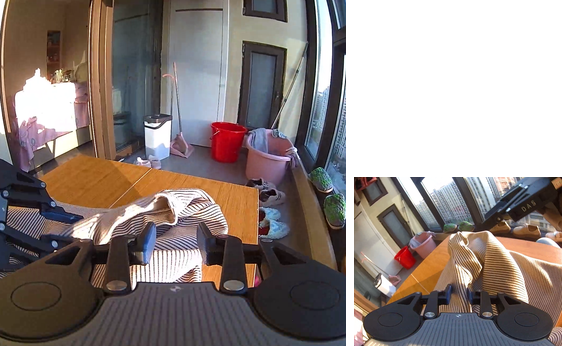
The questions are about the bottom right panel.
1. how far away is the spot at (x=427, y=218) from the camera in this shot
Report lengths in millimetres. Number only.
1756
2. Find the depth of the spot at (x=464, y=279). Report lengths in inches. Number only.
5.2
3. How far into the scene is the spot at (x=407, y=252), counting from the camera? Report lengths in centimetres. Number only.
157.7
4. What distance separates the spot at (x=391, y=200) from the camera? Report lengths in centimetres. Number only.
129.3
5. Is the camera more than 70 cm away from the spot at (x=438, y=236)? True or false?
True
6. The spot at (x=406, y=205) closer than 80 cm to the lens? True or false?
False
